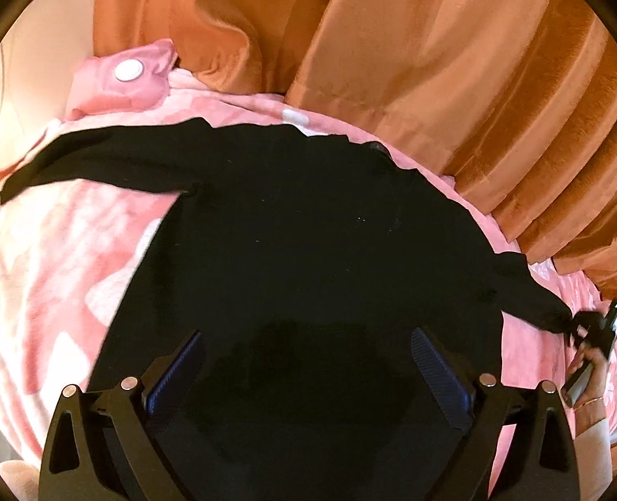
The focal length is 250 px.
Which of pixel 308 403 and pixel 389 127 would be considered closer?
pixel 308 403

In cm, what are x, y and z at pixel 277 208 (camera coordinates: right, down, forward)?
(-3.0, -4.2, 24.5)

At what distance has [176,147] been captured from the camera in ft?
0.838

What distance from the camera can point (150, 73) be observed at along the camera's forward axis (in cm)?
28.4

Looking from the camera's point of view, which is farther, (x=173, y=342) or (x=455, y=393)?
(x=173, y=342)

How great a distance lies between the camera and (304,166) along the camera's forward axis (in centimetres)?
29.3

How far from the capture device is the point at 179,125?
10.99 inches

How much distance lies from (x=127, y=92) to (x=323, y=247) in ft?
1.348

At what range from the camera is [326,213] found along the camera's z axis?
259 mm

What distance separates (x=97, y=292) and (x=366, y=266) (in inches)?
9.69

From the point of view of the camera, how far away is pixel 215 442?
0.122 metres

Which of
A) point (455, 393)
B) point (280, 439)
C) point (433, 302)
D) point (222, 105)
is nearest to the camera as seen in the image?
point (455, 393)

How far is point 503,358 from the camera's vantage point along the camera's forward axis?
0.235 meters

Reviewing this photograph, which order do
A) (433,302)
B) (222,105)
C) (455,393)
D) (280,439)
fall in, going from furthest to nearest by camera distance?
(222,105), (433,302), (280,439), (455,393)

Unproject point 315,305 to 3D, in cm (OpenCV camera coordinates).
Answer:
(0.6, 4.4, 20.0)

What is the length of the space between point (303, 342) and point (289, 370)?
0.025 metres

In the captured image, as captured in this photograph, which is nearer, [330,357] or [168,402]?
[168,402]

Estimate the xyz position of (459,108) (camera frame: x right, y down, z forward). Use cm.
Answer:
(23.7, -22.5, 29.4)

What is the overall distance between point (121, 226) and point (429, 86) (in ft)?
1.436

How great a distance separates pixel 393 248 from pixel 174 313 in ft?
0.721

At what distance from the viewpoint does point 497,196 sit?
14.44 inches

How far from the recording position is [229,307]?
17.9 centimetres

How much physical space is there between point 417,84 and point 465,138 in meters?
0.128
